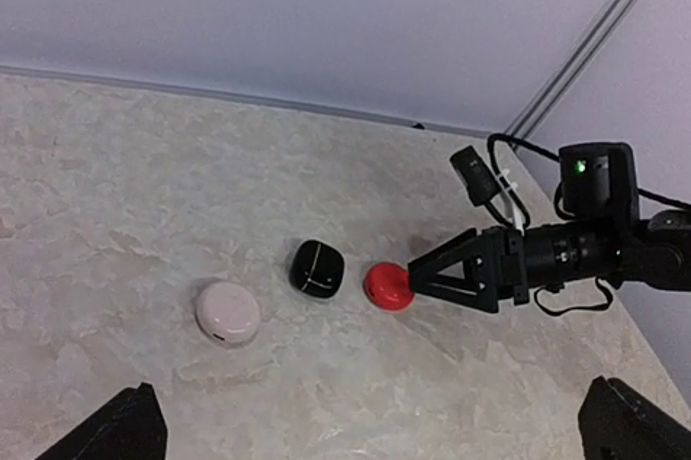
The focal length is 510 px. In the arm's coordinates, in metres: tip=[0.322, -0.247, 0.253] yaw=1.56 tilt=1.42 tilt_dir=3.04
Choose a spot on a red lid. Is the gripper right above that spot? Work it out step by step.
Red lid: at (389, 293)
Spot straight below the gripper: below the picture
Error right in the picture ≈ 0.149 m
Error up in the picture ≈ 0.252 m
Picture right, in the arm's axes = (cos(yaw), sin(yaw)) = (cos(1.56), sin(1.56)) = (0.011, 1.000)
Picture up, in the arm's axes = (-sin(yaw), cos(yaw)) = (-1.000, 0.011)
Move = error right × picture right + error up × picture up = 0.149 × (0.011, 1.000) + 0.252 × (-1.000, 0.011) = (-0.250, 0.152) m
Goal = tip + move = (0.322, -0.247) + (-0.250, 0.152) = (0.072, -0.095) m
Distance to move = √((-0.250)² + 0.152²) = 0.293 m
Lined up (within 0.02 m)? 0.293 ≥ 0.02, so no
